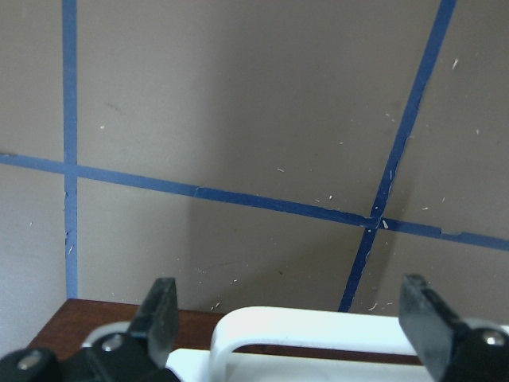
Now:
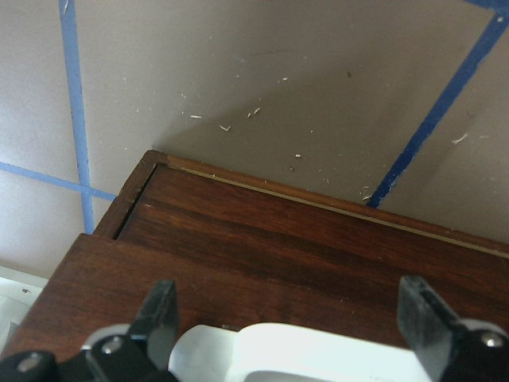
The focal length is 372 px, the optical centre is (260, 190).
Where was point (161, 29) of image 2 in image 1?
[141, 257]
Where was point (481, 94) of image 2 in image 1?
[376, 275]
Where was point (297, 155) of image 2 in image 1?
hidden
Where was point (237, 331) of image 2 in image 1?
out of view
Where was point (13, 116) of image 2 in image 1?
[17, 330]
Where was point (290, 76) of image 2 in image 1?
[239, 278]
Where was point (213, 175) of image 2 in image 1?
hidden
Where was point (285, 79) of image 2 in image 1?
[235, 280]
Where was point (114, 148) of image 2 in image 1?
hidden
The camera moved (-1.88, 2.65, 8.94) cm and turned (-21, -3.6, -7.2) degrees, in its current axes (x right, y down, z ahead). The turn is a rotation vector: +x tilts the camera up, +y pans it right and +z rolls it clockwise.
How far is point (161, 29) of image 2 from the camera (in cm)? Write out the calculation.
Same point in image 1: (141, 257)
Lens distortion: small
Without the rotation = (141, 257) rotated by (21, 3.6, 7.2) degrees = (167, 105)
Shift in y = 105 - 29 = 76 px
Pixels from centre = 105 - 190 = -85 px
Depth = (focal length · move down - pixels from centre · move ahead) / shift = (372 · 2.65 - (-85) · 8.94) / 76 = (985.8 - (-759.9)) / 76 = 1745.7 / 76 = 23.0 cm
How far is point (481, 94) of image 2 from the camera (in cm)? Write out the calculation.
Same point in image 1: (376, 275)
Lens distortion: small
Without the rotation = (376, 275) rotated by (21, 3.6, 7.2) degrees = (396, 153)
Shift in x = 396 - 481 = -85 px
Pixels from centre = 396 - 260 = 136 px
Depth = (focal length · move right - pixels from centre · move ahead) / shift = (372 · (-1.88) - 136 · 8.94) / (-85) = (-699.36 - 1215.84) / (-85) = -1915.2 / (-85) = 22.5 cm
